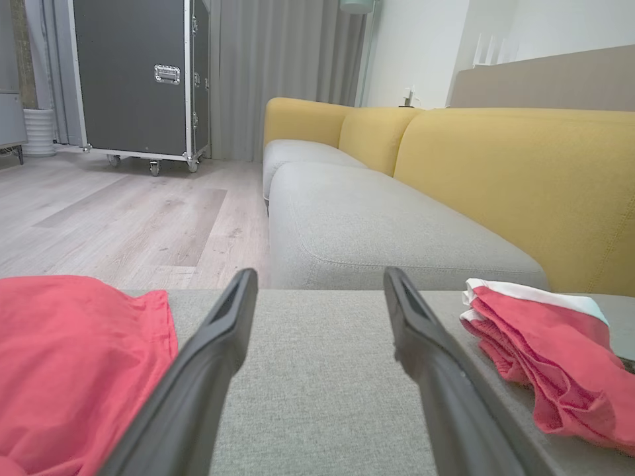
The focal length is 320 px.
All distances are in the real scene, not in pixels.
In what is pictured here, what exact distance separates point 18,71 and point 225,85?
1.599 m

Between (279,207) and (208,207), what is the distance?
976 mm

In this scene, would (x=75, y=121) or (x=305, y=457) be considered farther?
(x=75, y=121)

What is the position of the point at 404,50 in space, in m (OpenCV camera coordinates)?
(0.623, -1.341, 2.343)

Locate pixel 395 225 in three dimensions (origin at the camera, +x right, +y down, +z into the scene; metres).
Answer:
(0.173, -0.026, 0.715)

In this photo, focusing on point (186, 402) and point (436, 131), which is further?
point (436, 131)

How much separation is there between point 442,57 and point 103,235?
1.938 m

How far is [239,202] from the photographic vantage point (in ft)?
6.537

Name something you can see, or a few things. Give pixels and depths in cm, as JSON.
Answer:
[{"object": "crumpled jersey", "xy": [26, 371], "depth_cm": 17.3}, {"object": "black wheeled case", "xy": [133, 73], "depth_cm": 210.4}]

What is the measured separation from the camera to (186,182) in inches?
90.39

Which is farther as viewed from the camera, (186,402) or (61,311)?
(61,311)

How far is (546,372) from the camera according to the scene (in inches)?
8.47

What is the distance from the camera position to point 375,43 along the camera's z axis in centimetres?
295.4

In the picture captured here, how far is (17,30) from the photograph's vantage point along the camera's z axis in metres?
2.231

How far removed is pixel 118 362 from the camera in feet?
0.637

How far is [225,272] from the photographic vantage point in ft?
3.799

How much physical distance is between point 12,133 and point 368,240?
8.668 feet

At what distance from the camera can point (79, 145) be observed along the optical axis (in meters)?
3.053
